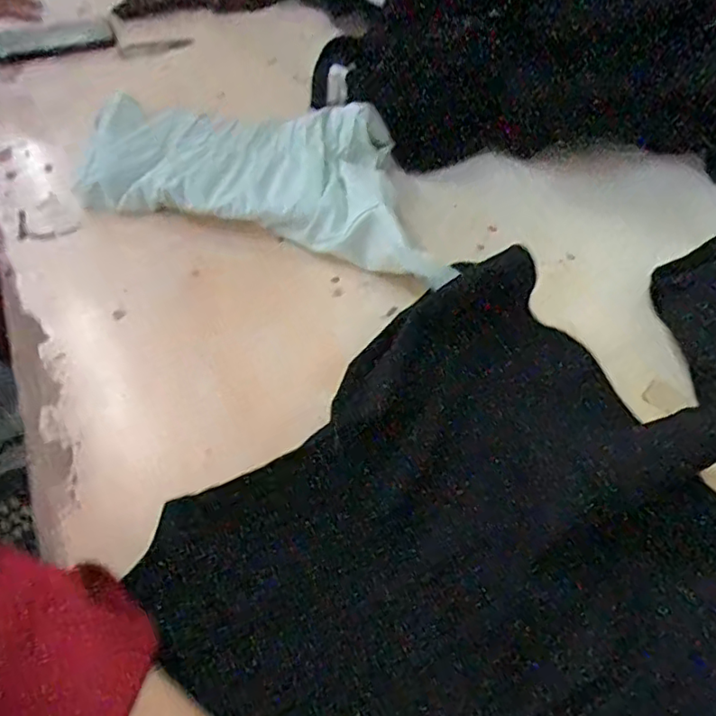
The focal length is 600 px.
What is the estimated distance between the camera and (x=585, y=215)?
613 mm

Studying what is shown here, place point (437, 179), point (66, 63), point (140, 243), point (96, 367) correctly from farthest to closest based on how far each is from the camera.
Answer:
point (66, 63) → point (437, 179) → point (140, 243) → point (96, 367)

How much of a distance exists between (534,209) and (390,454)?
13.32 inches

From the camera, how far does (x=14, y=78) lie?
703mm

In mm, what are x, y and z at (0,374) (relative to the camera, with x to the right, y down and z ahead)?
(-628, 29, 1055)

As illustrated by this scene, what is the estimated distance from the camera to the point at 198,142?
0.594 metres

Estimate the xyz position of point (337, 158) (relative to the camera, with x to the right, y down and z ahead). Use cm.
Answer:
(-2.0, -19.3, 58.0)

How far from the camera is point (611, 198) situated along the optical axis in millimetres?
645

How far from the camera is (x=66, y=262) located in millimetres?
574

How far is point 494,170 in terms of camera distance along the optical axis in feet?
2.135

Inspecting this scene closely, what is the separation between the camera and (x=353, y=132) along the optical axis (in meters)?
0.587

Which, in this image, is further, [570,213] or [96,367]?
[570,213]

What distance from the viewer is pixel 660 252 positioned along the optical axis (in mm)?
591

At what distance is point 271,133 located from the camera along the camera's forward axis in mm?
589

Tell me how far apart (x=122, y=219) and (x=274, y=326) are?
0.660ft

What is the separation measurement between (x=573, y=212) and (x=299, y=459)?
0.405 metres

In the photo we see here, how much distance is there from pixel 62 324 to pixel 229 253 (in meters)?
0.161

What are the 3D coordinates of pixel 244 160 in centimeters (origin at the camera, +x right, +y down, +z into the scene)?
(-10.9, -19.0, 57.8)

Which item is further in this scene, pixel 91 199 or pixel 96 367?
pixel 91 199

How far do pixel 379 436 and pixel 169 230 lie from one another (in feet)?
1.039

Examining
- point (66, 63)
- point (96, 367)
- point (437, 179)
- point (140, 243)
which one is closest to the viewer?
point (96, 367)

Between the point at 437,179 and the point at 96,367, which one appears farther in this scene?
the point at 437,179

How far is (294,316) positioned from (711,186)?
0.480 metres
